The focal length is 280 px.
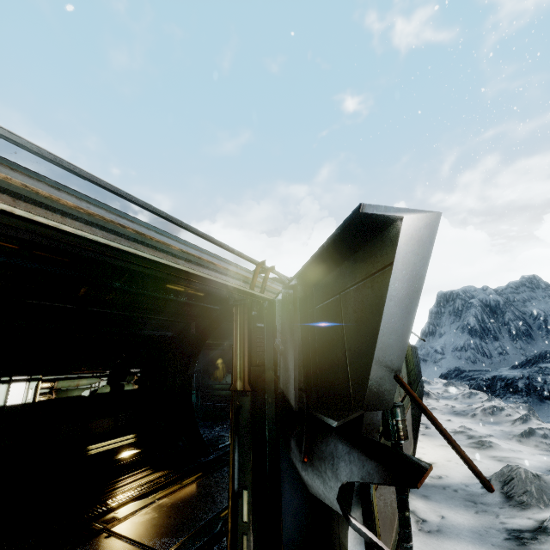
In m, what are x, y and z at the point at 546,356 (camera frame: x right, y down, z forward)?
(20.45, 6.10, 20.67)

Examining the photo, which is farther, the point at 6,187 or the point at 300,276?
the point at 300,276

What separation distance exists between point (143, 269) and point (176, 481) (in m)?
5.17

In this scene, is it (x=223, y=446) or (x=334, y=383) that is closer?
(x=334, y=383)

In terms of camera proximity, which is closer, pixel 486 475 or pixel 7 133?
pixel 7 133

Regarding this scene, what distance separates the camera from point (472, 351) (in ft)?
94.5

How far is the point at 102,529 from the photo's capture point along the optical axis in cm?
470

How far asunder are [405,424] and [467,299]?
4041 centimetres

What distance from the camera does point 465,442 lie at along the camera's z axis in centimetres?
796

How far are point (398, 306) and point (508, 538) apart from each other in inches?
208

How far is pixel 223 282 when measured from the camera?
160 centimetres

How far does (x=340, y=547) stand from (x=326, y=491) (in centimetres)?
44

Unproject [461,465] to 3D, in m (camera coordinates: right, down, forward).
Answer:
(4.30, 4.38, 6.32)

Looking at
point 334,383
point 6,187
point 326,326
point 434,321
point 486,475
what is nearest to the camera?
point 6,187

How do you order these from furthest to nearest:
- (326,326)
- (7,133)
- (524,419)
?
(524,419) > (7,133) > (326,326)

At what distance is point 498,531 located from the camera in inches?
155

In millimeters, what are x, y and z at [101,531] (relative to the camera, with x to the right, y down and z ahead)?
(-2947, 4365, 4680)

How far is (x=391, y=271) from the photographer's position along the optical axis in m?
0.91

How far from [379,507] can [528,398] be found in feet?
57.7

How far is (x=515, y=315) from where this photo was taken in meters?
29.9

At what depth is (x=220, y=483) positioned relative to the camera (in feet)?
20.9

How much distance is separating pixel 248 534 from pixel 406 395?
23.0ft

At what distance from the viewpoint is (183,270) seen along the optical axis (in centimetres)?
135
